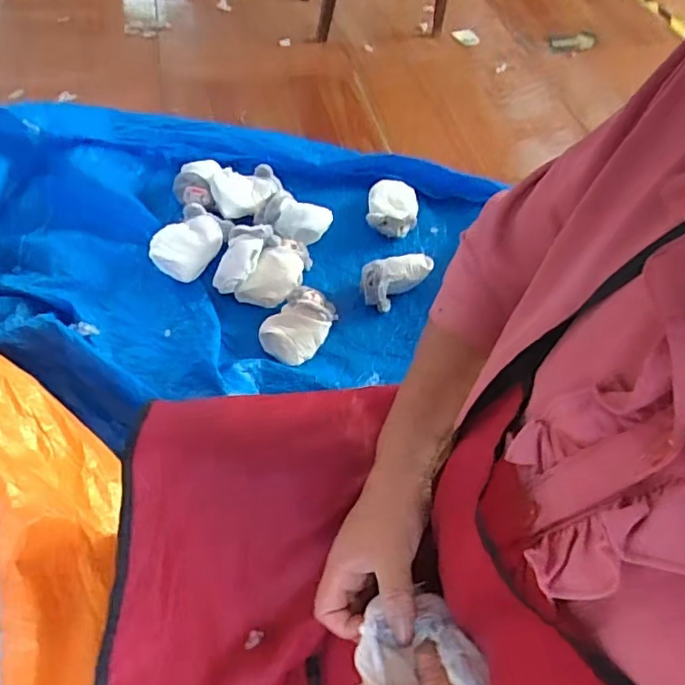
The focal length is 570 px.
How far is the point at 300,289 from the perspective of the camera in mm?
1169

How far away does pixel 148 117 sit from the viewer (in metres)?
1.48

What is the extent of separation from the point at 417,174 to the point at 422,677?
1217 mm

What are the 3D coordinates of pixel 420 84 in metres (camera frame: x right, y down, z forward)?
(0.230, -0.765, 1.702)

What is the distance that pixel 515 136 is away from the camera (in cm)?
171.9

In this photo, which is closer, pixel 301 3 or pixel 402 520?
pixel 402 520

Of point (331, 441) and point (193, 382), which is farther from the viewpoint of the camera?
point (193, 382)

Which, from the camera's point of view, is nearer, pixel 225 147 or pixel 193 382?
pixel 193 382

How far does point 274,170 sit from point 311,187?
0.10m

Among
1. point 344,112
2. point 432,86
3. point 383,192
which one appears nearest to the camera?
point 383,192

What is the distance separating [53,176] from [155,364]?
0.56 m

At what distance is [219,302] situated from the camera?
3.889 ft

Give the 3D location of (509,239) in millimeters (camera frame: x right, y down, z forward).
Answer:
(115, -72, 399)

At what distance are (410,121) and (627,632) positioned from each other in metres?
1.58

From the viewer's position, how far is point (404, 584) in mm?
395

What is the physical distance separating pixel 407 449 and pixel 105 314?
0.90m

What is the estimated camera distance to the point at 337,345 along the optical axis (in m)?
1.16

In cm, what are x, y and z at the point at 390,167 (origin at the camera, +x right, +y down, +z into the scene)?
(11.9, -43.6, 143.1)

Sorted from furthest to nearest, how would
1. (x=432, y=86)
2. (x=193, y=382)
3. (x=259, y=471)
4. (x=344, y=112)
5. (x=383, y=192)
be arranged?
(x=344, y=112) > (x=432, y=86) > (x=383, y=192) > (x=193, y=382) > (x=259, y=471)

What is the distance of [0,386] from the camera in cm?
77.5

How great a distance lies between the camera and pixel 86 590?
2.032 ft

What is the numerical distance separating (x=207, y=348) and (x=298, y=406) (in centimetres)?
56.5

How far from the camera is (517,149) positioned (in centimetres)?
170.7
